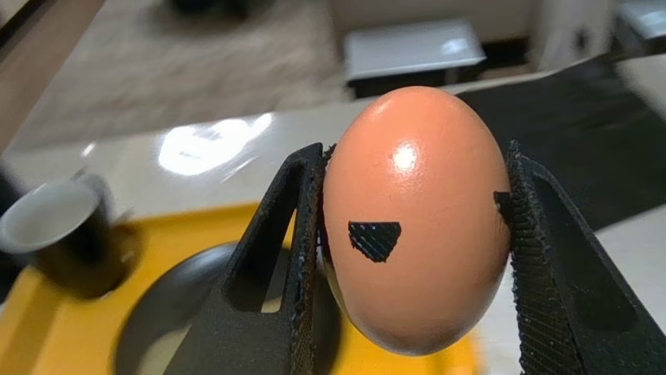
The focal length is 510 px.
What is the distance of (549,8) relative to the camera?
1.926 metres

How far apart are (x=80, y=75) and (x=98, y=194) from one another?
100.70 inches

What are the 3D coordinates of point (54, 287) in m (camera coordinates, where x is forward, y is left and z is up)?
(0.525, 0.276, -0.100)

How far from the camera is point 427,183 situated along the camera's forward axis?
9.5 centimetres

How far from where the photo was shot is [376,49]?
6.343 feet

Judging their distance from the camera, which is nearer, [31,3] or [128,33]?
[128,33]

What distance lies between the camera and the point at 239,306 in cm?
8.5

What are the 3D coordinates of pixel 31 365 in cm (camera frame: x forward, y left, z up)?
(47.3, 26.9, -15.9)

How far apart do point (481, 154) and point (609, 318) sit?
38mm

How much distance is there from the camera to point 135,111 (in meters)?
2.385

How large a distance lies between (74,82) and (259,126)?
7.772ft

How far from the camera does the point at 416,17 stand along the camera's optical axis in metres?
2.012

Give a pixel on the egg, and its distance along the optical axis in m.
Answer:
(415, 218), 0.094 m

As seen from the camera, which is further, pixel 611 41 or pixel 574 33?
pixel 574 33

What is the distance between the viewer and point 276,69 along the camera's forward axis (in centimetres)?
247.8

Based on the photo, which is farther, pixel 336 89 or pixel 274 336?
pixel 336 89

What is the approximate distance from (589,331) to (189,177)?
0.615 m

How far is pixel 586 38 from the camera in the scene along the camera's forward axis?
1676 millimetres
